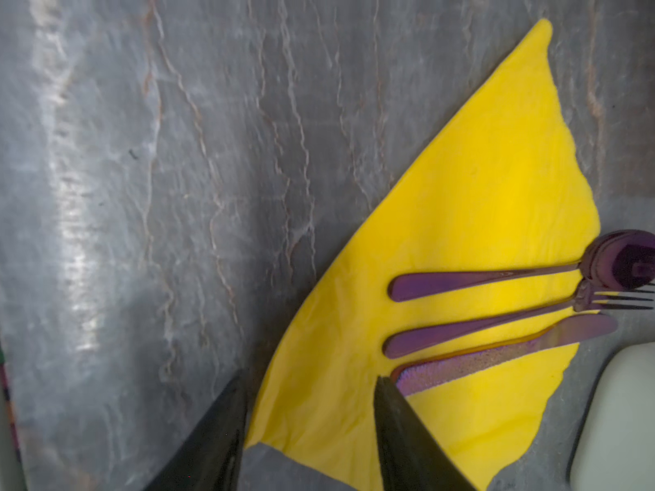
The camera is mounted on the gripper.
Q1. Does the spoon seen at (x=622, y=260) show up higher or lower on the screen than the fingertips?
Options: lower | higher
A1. higher

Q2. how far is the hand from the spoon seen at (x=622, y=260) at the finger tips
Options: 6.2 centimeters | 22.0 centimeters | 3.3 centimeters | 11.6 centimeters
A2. 22.0 centimeters

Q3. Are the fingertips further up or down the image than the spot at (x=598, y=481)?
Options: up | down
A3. up

